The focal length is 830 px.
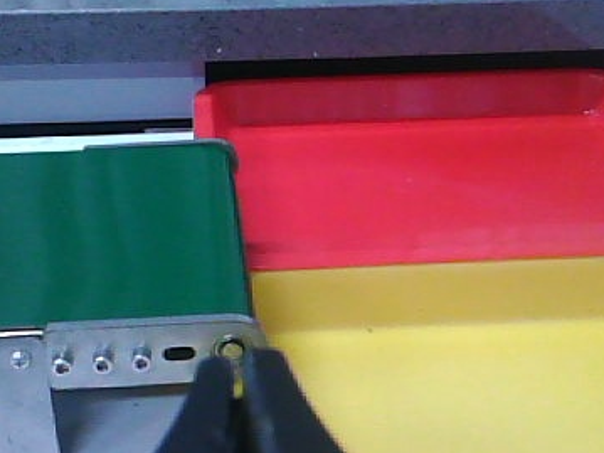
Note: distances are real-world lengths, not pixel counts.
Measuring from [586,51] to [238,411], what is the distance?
59.8 centimetres

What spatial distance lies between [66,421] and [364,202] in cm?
23.9

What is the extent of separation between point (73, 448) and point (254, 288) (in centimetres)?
11.3

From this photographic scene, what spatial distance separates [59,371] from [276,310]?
0.430 ft

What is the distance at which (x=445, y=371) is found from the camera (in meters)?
0.39

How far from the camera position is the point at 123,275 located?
0.33 metres

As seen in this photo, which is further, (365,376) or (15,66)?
(15,66)

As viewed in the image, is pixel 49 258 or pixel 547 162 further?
pixel 547 162

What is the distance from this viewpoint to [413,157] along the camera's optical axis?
0.58 m

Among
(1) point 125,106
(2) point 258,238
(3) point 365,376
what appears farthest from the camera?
(1) point 125,106

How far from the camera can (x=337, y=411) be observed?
0.36 m

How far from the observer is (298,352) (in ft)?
1.30

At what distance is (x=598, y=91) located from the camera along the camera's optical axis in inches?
24.92

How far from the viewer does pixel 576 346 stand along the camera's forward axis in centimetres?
40.7

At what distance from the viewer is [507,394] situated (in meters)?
0.38

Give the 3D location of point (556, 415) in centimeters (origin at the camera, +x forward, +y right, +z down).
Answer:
(36.7, 10.7, 7.9)

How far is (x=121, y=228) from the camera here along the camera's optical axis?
0.36 metres

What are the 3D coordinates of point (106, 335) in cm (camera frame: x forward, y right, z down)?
(29.9, -7.1, 4.0)

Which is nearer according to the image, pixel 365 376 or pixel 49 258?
pixel 49 258

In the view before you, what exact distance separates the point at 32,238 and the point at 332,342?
0.492 ft

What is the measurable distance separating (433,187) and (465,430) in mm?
214

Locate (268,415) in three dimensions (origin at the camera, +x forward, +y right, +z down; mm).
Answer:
(94, -4, 21)

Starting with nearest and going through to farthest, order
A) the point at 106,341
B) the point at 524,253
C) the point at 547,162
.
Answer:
the point at 106,341 → the point at 524,253 → the point at 547,162
